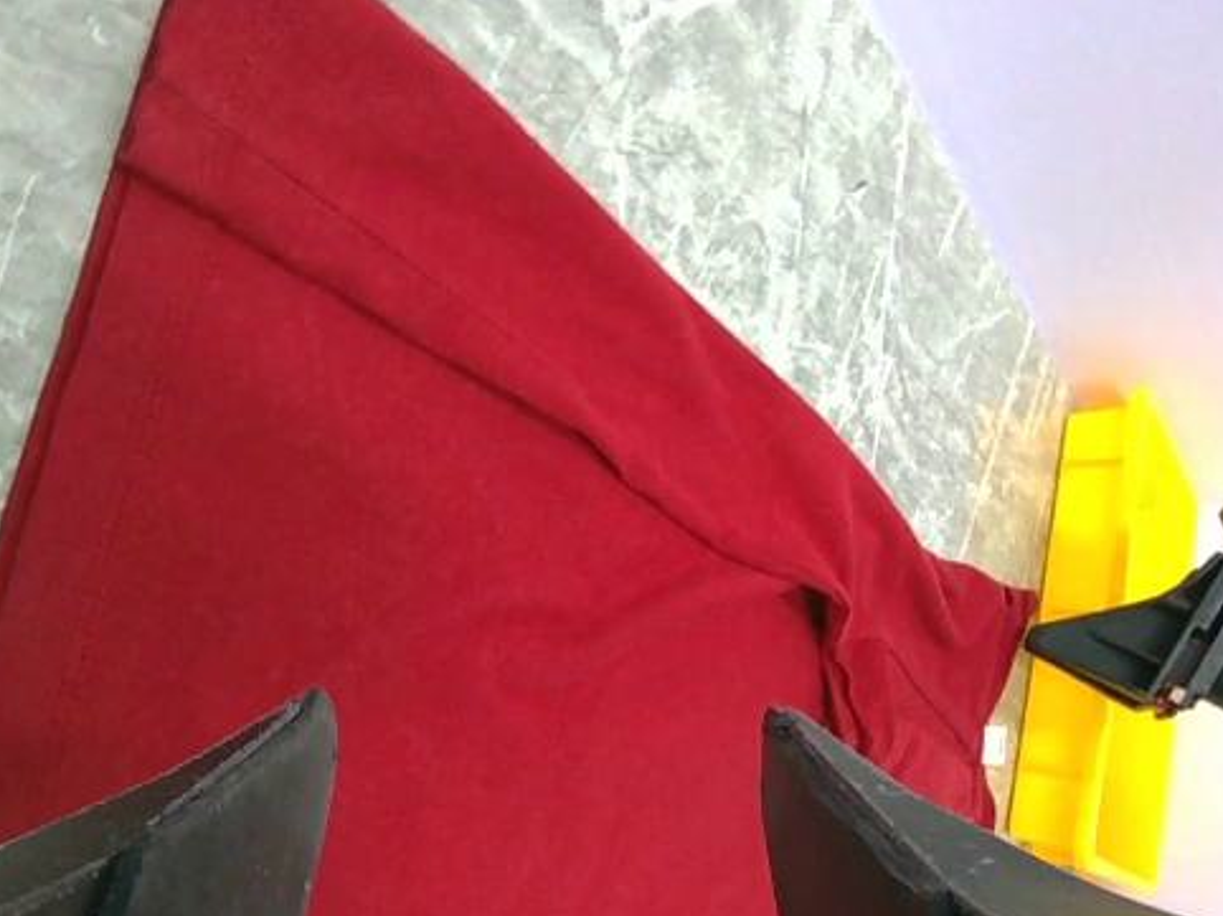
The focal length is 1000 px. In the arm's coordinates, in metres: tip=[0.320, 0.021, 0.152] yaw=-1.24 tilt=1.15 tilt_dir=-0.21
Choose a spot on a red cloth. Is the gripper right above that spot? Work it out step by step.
Red cloth: at (389, 435)
Going straight down, the gripper lands at: (133, 680)
Offset right in the image: about 0.074 m
Offset up in the image: about 0.071 m
Image right, in the arm's axes = (cos(yaw), sin(yaw)) = (cos(-1.24), sin(-1.24)) = (0.325, -0.946)
Image up, in the arm's axes = (-sin(yaw), cos(yaw)) = (0.946, 0.325)
Move = offset right * image right + offset up * image up = 0.074 * (0.325, -0.946) + 0.071 * (0.946, 0.325) = (0.091, -0.047) m
Target = tip + move = (0.320, 0.021) + (0.091, -0.047) = (0.411, -0.026) m
Length of the move = sqrt(0.091^2 + (-0.047)^2) = 0.102 m
Lined up (within 0.02 m)? 0.102 >= 0.02, so no
